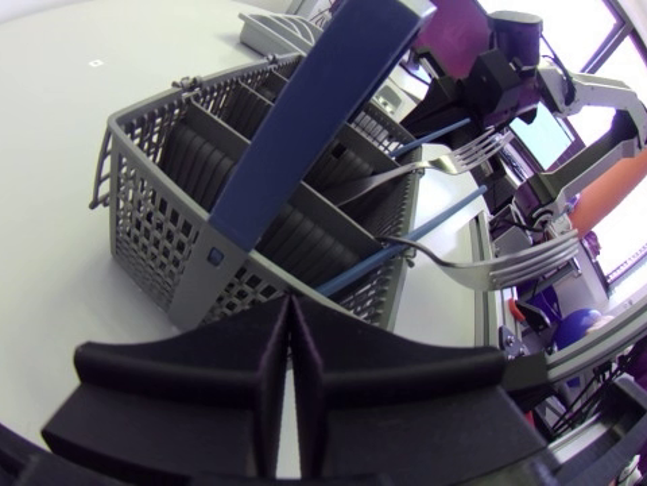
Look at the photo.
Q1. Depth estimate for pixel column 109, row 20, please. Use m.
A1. In this image, the depth of pixel column 109, row 20 is roughly 0.313 m.

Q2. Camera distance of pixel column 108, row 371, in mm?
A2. The camera sees pixel column 108, row 371 at a depth of 35 mm.

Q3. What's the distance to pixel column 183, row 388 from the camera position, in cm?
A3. Pixel column 183, row 388 lies at roughly 3.7 cm from the camera.

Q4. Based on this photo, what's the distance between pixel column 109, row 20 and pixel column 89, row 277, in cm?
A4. The distance of pixel column 109, row 20 from pixel column 89, row 277 is about 46.4 cm.

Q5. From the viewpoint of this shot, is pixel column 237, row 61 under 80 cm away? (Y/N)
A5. Y.

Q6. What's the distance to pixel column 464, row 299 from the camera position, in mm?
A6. The depth of pixel column 464, row 299 is 402 mm.

